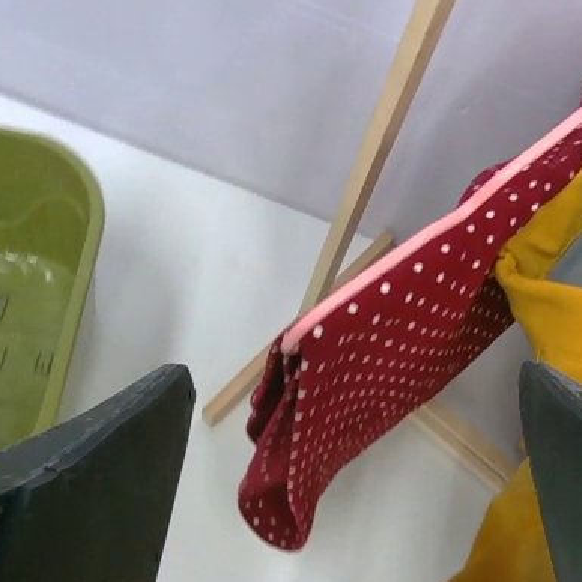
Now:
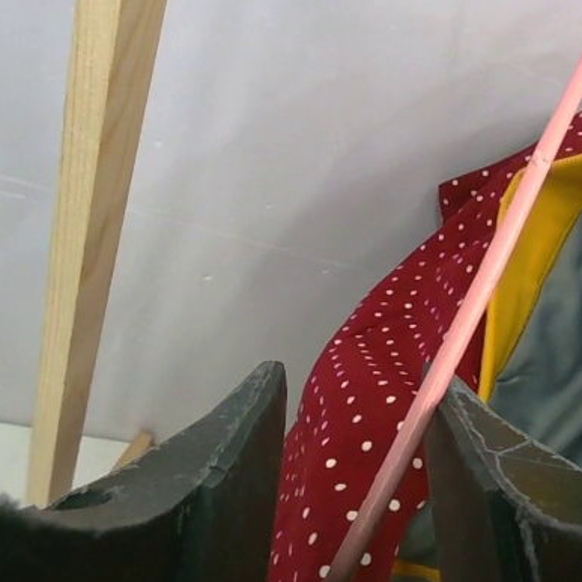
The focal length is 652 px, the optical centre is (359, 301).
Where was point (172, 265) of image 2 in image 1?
[441, 96]
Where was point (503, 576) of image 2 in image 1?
on the gripper
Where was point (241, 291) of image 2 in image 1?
[489, 123]
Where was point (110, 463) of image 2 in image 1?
[362, 254]
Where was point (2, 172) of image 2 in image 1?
[340, 10]
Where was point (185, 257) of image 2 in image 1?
[453, 90]
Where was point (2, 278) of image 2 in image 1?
[320, 94]
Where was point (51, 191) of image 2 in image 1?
[369, 28]
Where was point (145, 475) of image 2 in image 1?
on the gripper
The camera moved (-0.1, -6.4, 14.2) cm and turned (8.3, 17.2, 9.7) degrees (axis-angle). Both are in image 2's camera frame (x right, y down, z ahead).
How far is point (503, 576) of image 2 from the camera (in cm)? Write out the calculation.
In image 1: it moves with the camera, so can't triangulate
Estimated depth ≈ 6.7 cm
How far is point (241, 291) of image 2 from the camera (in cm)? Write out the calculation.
In image 1: (489, 123)
Lens distortion: small
Without the rotation = (489, 123) rotated by (-8.3, -17.2, -9.7) degrees = (268, 220)
Shift in y = 220 − 291 = -71 px
Pixels from centre = 220 − 301 = -81 px
Depth = (focal length × move down − pixels from centre × move ahead) / shift = (652 × (-6.4) − (-81) × 14.2) / (-71) = (-4172.8 − (-1150.2)) / (-71) = -3022.6 / (-71) = 42.6 cm
